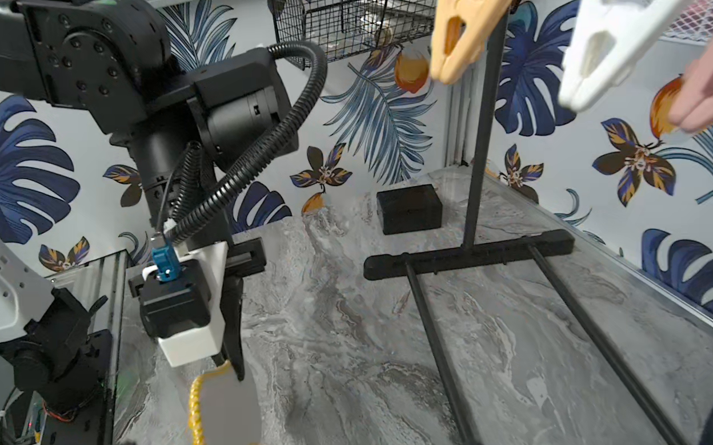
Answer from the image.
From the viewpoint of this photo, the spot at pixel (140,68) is 0.245 m away.
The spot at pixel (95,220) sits 0.645 m from the camera.
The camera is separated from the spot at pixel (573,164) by 0.697 m.
